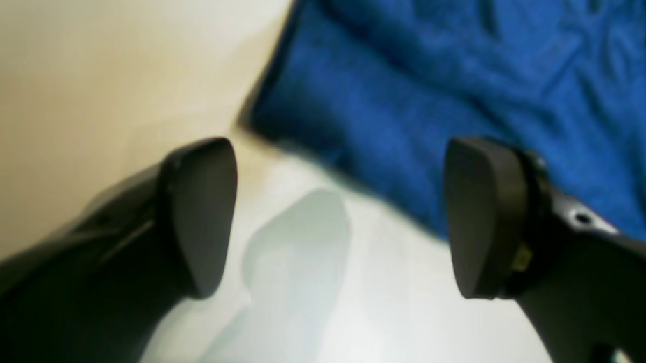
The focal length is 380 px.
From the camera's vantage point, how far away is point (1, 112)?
107 millimetres

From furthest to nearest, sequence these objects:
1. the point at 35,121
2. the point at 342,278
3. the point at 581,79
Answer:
the point at 581,79, the point at 342,278, the point at 35,121

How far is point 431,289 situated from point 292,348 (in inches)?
2.85

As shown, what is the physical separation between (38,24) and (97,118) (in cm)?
3.0

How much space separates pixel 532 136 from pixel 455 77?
0.082 meters

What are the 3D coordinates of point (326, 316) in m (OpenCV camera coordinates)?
(0.002, 0.053, 0.148)

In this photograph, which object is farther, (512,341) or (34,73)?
(512,341)

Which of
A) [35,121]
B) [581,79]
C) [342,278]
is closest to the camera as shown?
[35,121]

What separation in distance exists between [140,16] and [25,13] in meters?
0.030

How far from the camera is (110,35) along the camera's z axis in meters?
0.122

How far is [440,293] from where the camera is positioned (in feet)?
0.585

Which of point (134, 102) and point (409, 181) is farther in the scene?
point (409, 181)

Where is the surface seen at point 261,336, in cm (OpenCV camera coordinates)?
(-2.1, 5.5, 13.5)

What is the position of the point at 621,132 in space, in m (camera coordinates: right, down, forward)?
(0.252, -0.041, 0.301)

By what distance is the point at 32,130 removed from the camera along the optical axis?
0.361ft

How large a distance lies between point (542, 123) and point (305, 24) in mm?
180

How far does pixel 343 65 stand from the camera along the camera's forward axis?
16.6 centimetres

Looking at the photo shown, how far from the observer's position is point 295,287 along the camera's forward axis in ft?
0.470

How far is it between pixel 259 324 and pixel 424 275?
81 millimetres

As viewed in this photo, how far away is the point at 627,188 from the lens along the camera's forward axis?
0.978 feet

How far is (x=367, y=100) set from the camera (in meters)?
0.170

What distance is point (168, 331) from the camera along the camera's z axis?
0.121 meters

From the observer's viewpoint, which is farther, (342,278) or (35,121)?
(342,278)
